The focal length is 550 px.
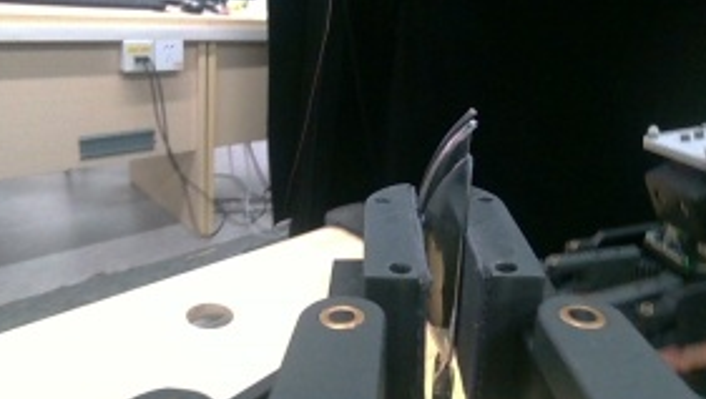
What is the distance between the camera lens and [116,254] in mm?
1695

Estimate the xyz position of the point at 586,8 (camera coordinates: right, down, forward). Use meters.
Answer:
(0.501, -0.409, 1.149)

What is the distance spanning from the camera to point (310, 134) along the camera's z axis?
157.2 centimetres

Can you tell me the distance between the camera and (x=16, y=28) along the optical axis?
1.280m

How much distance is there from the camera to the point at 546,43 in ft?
4.046

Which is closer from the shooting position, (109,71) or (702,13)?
(702,13)

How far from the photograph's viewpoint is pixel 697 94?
1.028 metres

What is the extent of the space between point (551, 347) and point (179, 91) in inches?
66.03

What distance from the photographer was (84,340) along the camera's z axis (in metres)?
0.511

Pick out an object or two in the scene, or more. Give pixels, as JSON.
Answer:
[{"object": "thin dark utensil", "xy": [448, 277]}]

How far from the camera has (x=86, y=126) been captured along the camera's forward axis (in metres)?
1.484

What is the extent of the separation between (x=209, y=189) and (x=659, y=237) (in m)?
1.629

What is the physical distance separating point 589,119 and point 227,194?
1.371 meters

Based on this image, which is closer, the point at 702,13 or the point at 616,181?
the point at 702,13

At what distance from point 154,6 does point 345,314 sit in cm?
176.1

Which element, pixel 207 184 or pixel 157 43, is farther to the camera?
pixel 207 184

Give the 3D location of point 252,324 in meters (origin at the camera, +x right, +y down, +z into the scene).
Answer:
(-0.102, 0.128, 0.560)

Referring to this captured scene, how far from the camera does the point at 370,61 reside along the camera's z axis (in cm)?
158.0
